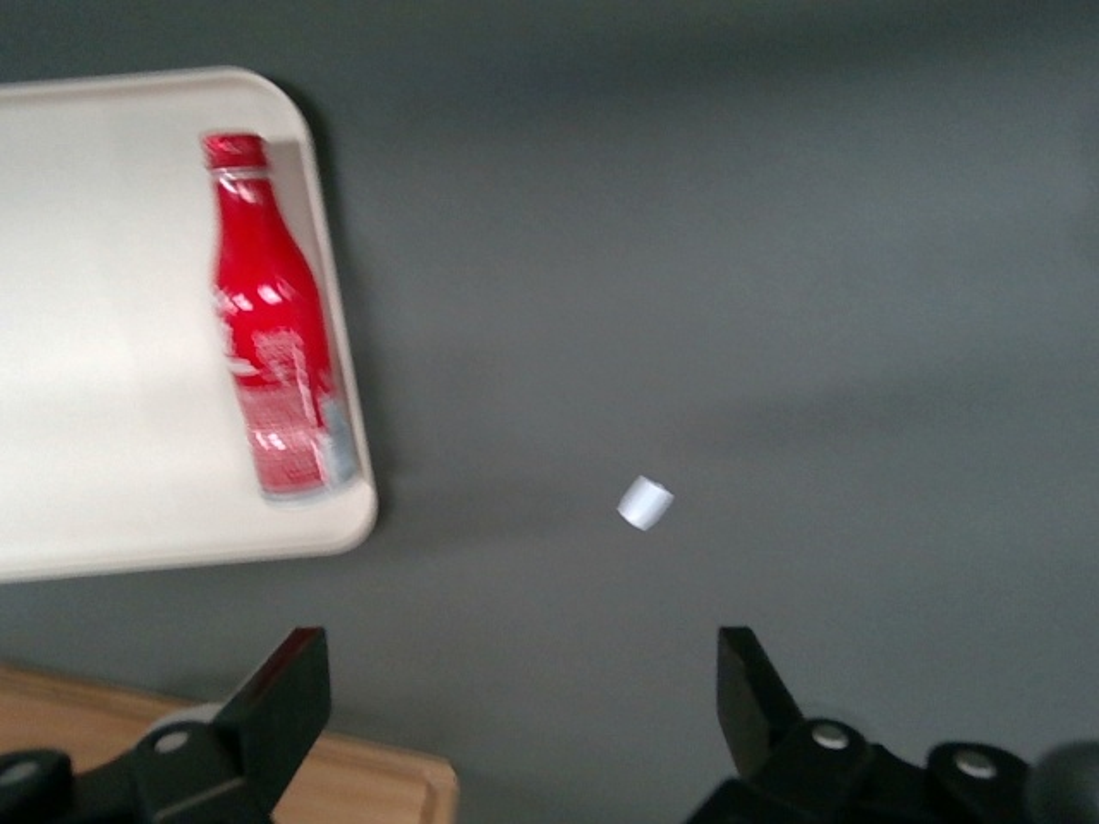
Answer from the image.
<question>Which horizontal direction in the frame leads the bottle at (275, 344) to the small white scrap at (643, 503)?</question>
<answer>Right</answer>
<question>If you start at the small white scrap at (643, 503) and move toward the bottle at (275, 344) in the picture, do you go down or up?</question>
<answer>Up</answer>
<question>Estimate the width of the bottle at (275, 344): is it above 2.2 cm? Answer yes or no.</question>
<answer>Yes</answer>
